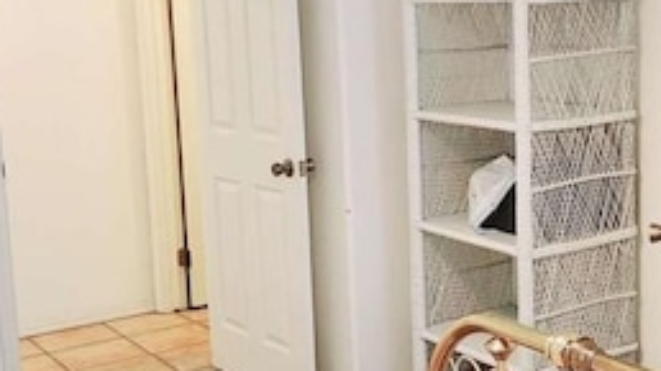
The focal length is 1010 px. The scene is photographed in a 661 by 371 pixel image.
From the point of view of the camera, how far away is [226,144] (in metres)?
3.84

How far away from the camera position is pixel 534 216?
2.82 m

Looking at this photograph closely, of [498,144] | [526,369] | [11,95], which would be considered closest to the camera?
[526,369]

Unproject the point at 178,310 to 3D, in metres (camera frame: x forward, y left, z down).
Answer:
(5.03, 0.70, 0.59)

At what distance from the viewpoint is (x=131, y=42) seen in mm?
4840

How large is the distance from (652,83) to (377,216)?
107cm

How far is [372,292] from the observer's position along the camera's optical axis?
3477mm

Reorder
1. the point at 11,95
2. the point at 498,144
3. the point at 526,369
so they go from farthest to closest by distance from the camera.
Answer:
1. the point at 11,95
2. the point at 498,144
3. the point at 526,369

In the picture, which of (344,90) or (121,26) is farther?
(121,26)

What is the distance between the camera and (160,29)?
4765 mm

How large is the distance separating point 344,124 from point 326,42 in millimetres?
280

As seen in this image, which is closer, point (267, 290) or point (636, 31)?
point (636, 31)

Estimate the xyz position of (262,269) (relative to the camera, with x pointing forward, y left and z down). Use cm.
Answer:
(374, 23, 30)

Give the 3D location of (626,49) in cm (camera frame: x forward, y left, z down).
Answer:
(286, -87, -40)

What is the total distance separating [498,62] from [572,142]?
2.20 feet

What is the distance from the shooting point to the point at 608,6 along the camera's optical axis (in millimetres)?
2882

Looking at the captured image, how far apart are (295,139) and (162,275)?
1776mm

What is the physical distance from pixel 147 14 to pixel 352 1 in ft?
5.69

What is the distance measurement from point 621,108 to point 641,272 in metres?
0.52

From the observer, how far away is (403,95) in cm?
342

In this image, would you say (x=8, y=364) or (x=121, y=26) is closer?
(x=8, y=364)

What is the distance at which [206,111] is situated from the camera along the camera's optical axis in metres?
3.94

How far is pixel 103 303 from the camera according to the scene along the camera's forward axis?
493cm
